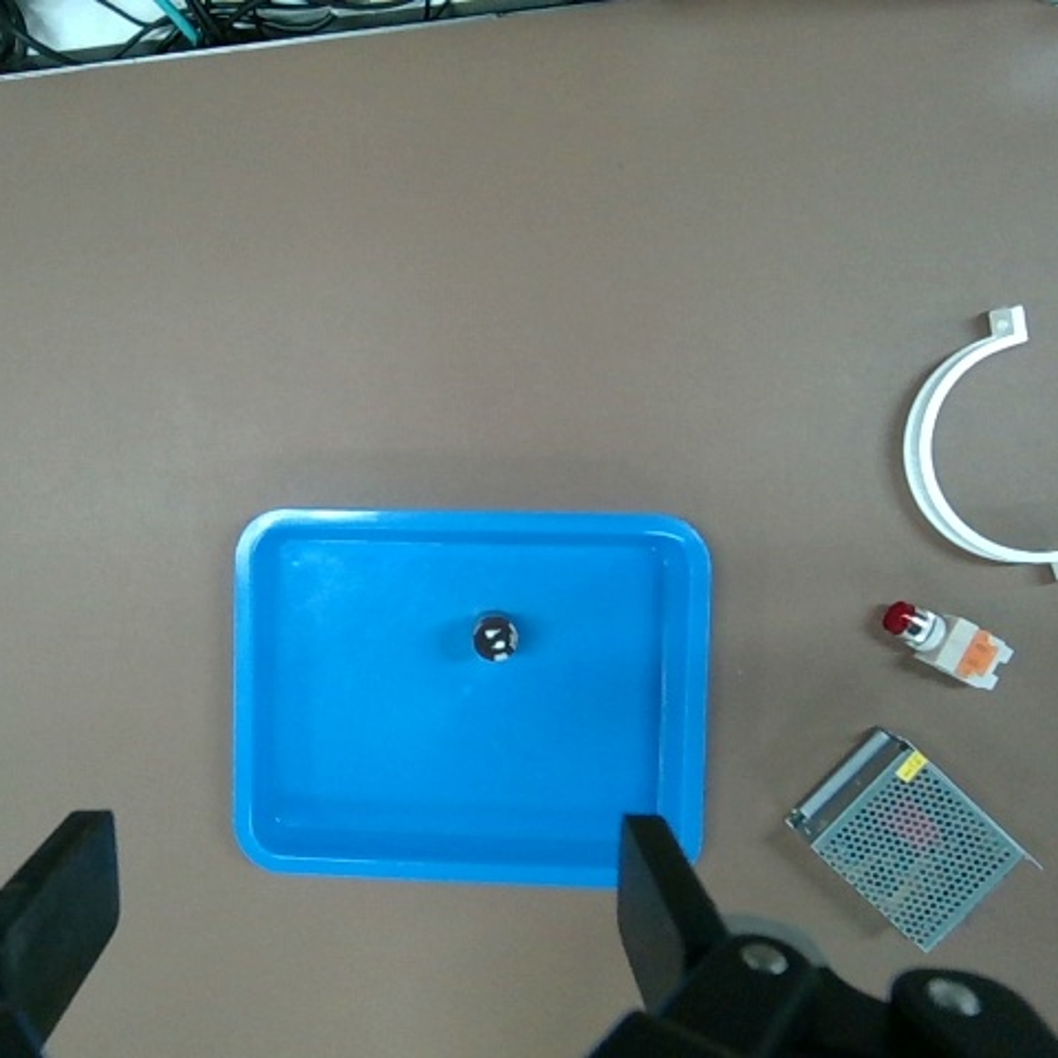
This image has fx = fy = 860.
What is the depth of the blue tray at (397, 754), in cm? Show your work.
True size ≈ 33.2 cm
Opposite edges: (236, 693), (704, 701)
Size in the image = sqrt((704 - 236)^2 + (701 - 693)^2) = 468 px
Distance from the camera = focal length * true size / size in the image = 860 * 33.2 / 468 = 61.0 cm
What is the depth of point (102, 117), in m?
0.633
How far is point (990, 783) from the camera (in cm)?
61.4
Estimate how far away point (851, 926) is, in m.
0.621
